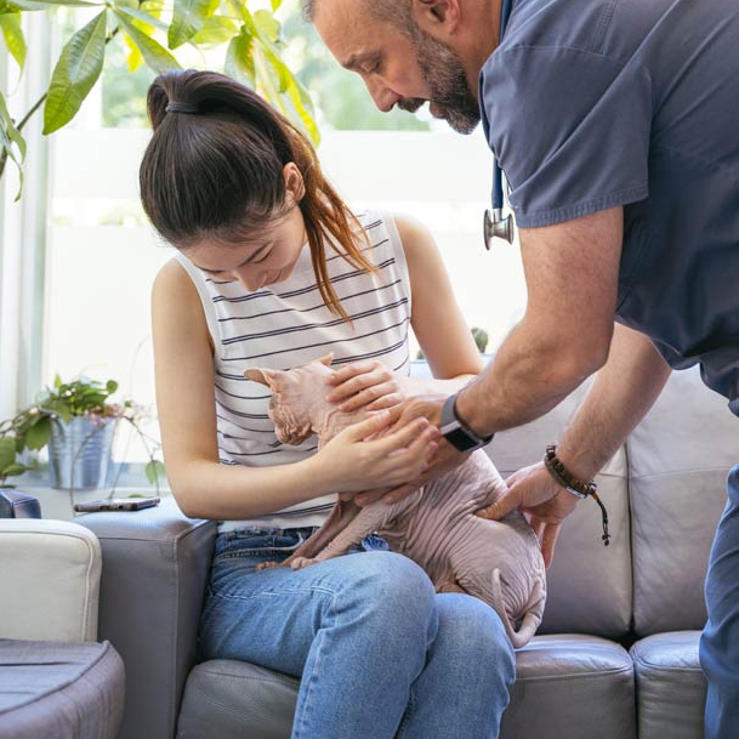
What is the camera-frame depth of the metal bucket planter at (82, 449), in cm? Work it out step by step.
Edge pixels: (82, 417), (82, 491)
Physical size across the line of sight ~ 19.4 cm
Apparent size = 491 - 417 = 74 px
Focal length ~ 1150 px
Distance from the camera = focal length * physical size / apparent size = 1150 * 19.4 / 74 = 301.5 cm
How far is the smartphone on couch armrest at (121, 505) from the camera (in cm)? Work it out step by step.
Edge pixels: (73, 506), (159, 503)
Physical size across the line of sight ~ 15.1 cm
Apparent size = sqrt((159 - 73)**2 + (506 - 503)**2) = 86 px
Distance from the camera = focal length * physical size / apparent size = 1150 * 15.1 / 86 = 201.9 cm
